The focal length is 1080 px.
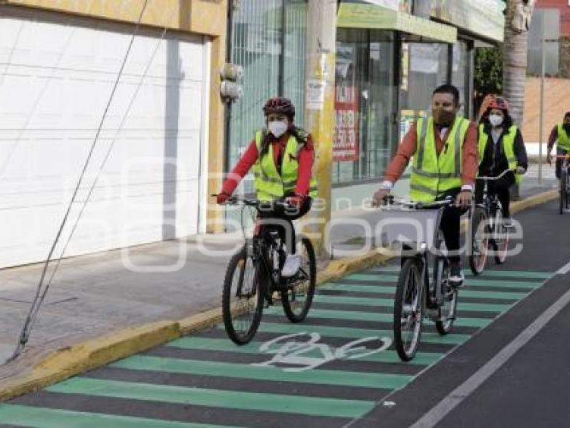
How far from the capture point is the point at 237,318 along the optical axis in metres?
8.22

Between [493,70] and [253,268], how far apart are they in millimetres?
32046

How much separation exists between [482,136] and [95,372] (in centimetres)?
661

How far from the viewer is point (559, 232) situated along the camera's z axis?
16389mm

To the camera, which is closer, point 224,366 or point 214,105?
point 224,366

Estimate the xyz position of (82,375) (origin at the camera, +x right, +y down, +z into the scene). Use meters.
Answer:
(-1.39, 1.10, 7.38)

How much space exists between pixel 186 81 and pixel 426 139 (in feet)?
19.6

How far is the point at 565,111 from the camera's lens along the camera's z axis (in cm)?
4011

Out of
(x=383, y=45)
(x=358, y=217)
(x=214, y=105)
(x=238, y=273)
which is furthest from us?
(x=383, y=45)

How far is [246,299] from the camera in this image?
27.1 feet

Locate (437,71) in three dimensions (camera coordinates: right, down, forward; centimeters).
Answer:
(338, -314, 2388)

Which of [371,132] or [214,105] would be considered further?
[371,132]

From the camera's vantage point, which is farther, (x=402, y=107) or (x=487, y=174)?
(x=402, y=107)

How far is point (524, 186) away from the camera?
2493 centimetres

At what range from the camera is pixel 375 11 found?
17.2 metres

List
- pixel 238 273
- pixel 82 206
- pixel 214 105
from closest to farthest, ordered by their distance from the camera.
pixel 238 273 < pixel 82 206 < pixel 214 105

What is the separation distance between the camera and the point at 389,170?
8.17 m

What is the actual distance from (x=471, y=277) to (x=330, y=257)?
1658mm

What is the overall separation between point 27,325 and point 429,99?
17.1 m

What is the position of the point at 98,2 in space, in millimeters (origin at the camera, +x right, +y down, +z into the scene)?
(-1976, -2242, 11440)

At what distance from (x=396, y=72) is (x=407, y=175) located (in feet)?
7.24

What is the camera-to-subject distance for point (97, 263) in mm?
11439

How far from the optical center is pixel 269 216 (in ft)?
28.2
